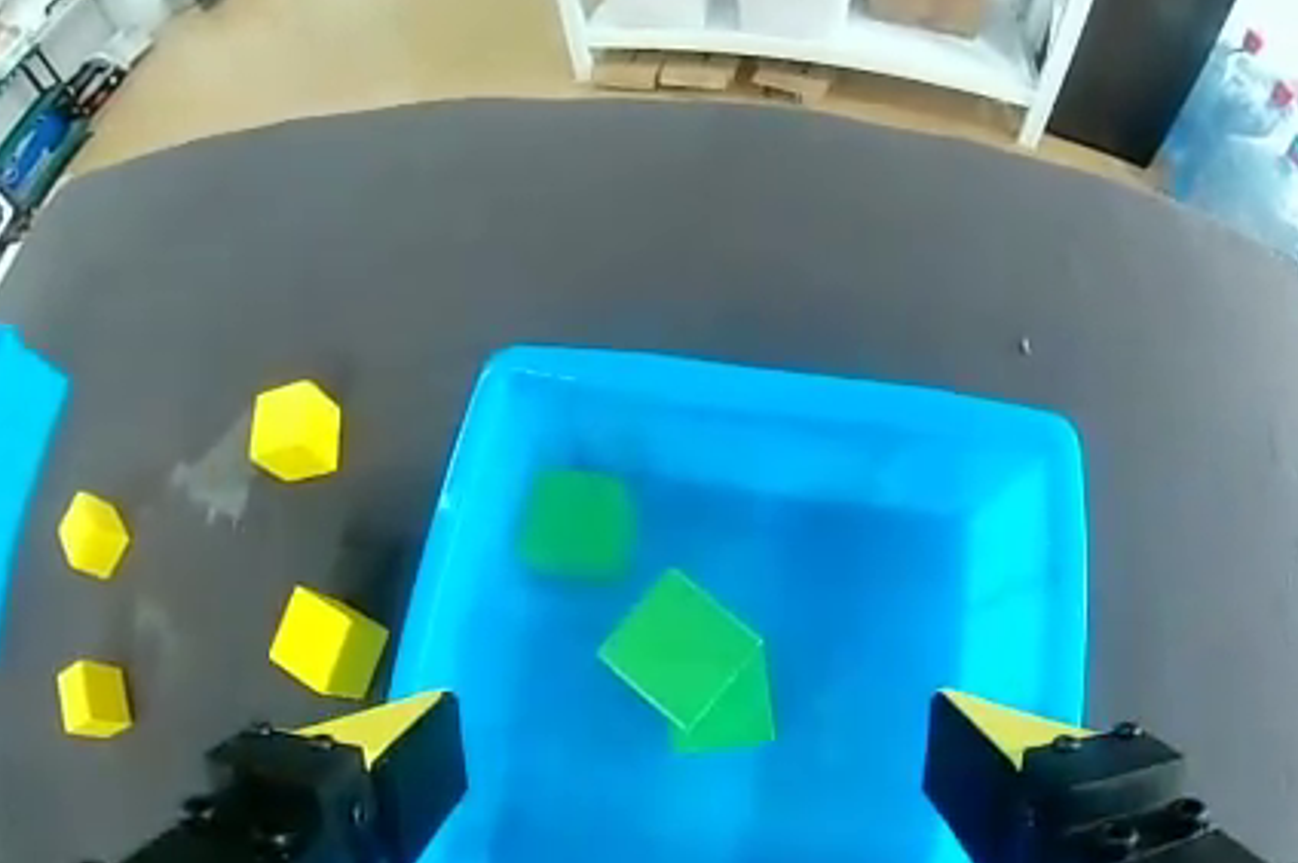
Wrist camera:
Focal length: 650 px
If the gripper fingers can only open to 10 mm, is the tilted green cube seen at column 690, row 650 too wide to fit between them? yep
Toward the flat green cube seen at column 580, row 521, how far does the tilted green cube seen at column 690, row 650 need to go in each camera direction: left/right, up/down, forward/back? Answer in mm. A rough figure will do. left by 38 mm / up by 26 mm / forward by 58 mm
